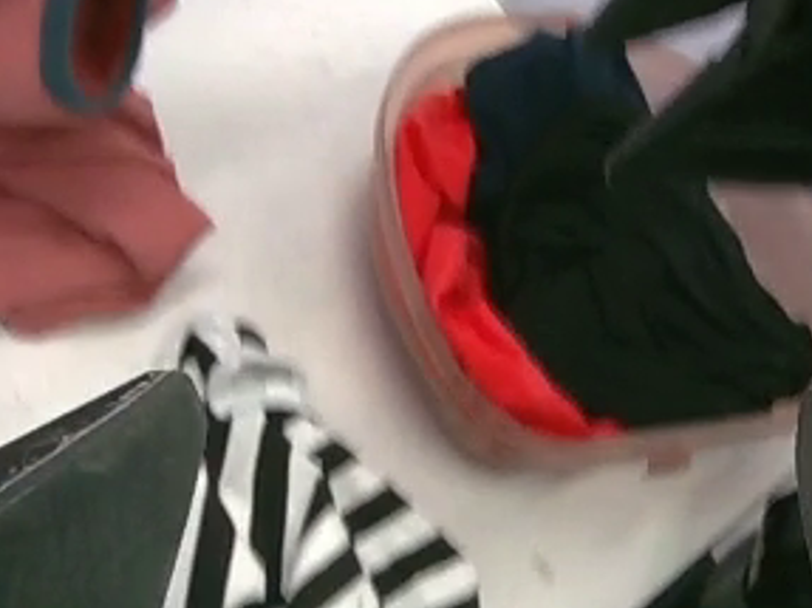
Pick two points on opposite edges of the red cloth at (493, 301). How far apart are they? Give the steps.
Physical size ~ 22.6 cm
Opposite edges: (406, 117), (558, 436)
Apparent size = sqrt((558 - 406)**2 + (436 - 117)**2) = 353 px
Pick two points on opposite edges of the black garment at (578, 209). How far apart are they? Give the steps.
Physical size ~ 28.8 cm
Opposite edges: (482, 66), (719, 417)
Apparent size = sqrt((719 - 482)**2 + (417 - 66)**2) = 424 px
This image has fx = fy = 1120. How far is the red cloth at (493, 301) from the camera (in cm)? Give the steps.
Depth = focal length * physical size / apparent size = 1120 * 22.6 / 353 = 71.7 cm
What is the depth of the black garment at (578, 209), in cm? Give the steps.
Depth = focal length * physical size / apparent size = 1120 * 28.8 / 424 = 76.1 cm
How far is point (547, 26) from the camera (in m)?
0.811
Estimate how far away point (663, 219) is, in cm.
77.0
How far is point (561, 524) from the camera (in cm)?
73.4
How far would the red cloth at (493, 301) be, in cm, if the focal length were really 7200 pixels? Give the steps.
Depth = focal length * physical size / apparent size = 7200 * 22.6 / 353 = 461.0 cm
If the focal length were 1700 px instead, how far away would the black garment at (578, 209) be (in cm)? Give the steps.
Depth = focal length * physical size / apparent size = 1700 * 28.8 / 424 = 115.5 cm
